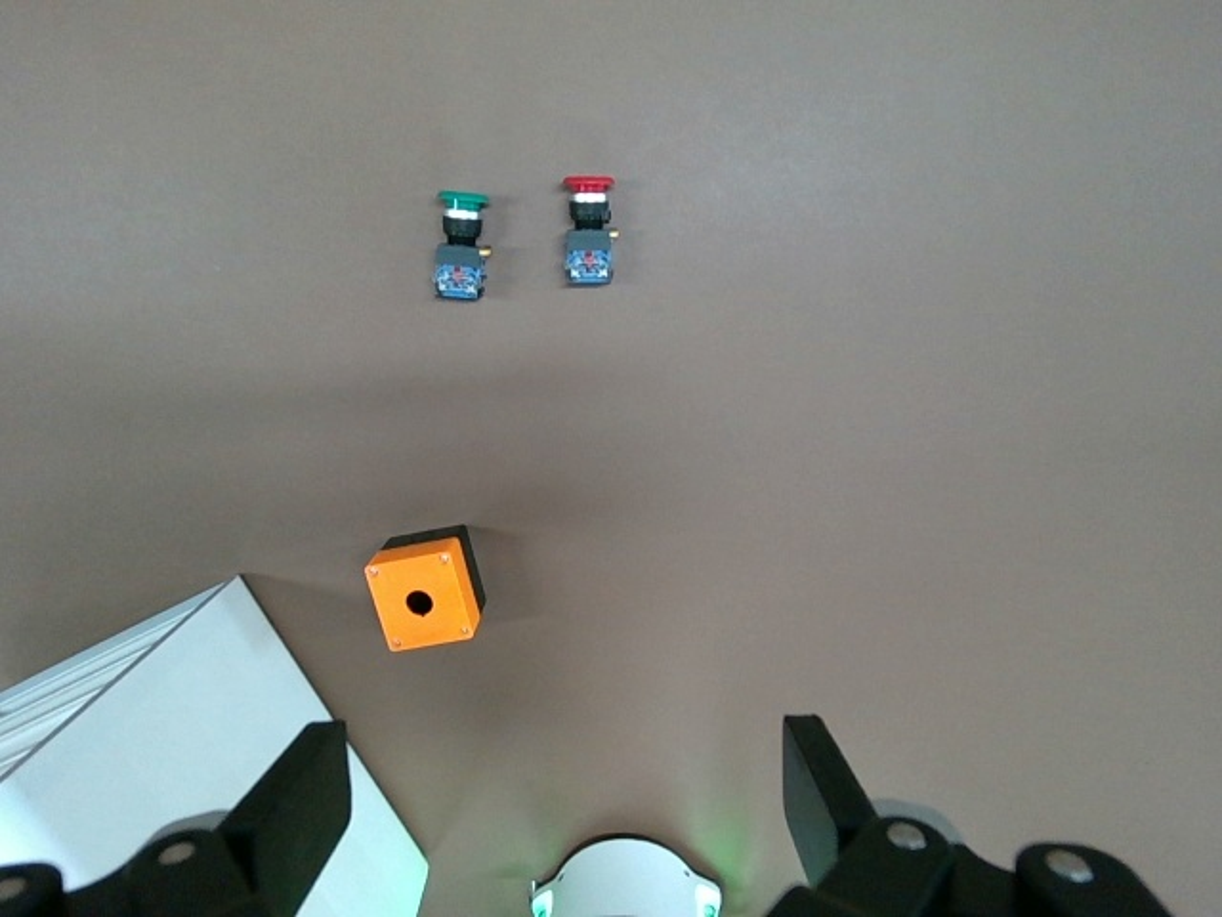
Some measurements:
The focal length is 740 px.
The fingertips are 45.8 centimeters off the tabletop.
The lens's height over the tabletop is 59.9 centimeters.
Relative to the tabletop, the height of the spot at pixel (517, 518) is 0.0 centimeters.
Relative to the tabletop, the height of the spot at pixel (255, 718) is 9.3 centimeters.
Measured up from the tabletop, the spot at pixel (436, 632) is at 6.2 centimeters.
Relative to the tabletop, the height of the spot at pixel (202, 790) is 17.8 centimeters.
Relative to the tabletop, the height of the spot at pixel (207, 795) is 17.7 centimeters.
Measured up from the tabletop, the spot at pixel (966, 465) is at 0.0 centimeters.
